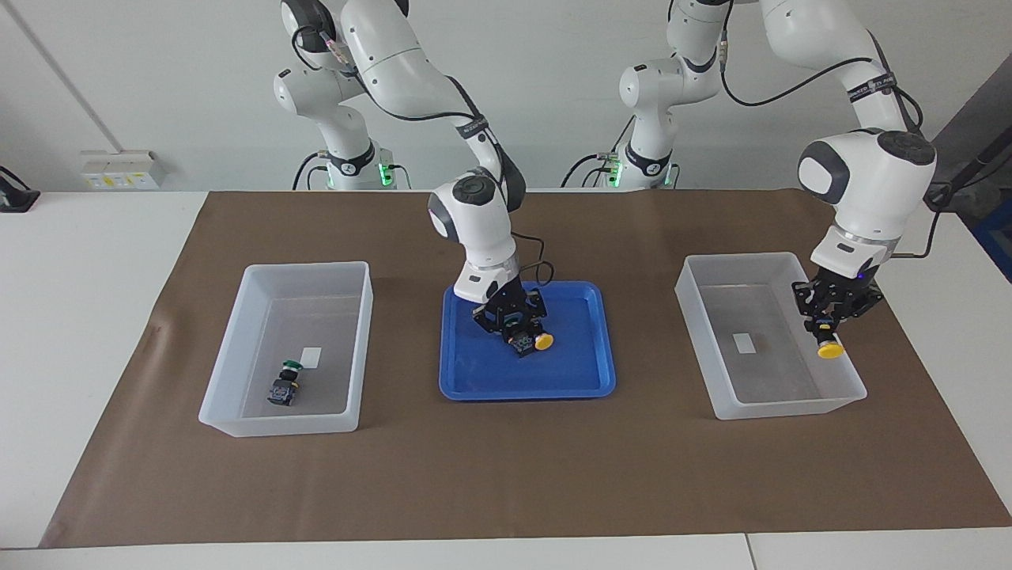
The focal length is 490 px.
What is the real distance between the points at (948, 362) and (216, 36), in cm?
210.8
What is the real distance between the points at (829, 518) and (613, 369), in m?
0.424
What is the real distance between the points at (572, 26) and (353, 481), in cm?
143.4
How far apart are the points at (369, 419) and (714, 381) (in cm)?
64.2
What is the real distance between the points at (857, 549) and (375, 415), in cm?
83.9
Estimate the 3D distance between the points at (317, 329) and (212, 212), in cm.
46.1
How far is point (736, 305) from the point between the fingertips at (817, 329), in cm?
18.6
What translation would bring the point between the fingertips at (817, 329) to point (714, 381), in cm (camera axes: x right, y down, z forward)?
-17.3, 9.9, 3.1
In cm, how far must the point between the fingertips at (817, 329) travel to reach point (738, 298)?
20.2
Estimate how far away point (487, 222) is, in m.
0.757
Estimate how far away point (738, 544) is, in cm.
78.1
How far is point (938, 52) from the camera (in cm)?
166.4
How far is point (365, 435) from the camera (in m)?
0.875
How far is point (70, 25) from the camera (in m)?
1.467
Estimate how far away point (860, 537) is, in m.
0.797
